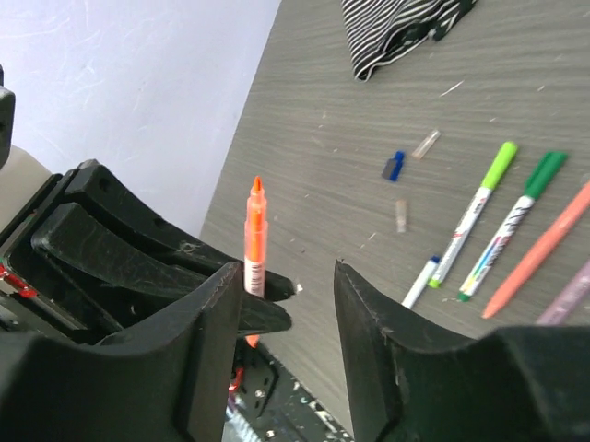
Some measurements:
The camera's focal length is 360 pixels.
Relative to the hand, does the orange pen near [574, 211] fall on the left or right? Pretty sure it's right.
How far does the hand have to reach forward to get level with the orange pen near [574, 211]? It's 9.5 cm.
